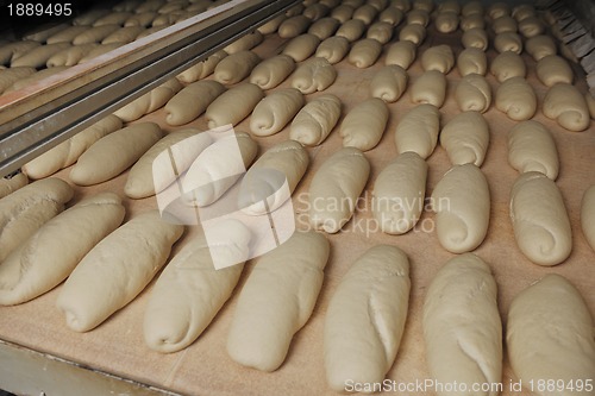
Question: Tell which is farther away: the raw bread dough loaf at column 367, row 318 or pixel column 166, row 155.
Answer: Pixel column 166, row 155 lies farther out.

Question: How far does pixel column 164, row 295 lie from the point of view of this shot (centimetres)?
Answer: Estimated at 87.3 cm.

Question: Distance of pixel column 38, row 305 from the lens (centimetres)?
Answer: 90.9 cm or so.

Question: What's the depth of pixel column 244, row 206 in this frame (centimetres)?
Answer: Looks like 104.2 cm.

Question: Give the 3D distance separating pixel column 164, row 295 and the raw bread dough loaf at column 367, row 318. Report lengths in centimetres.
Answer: Looks like 25.4 cm.

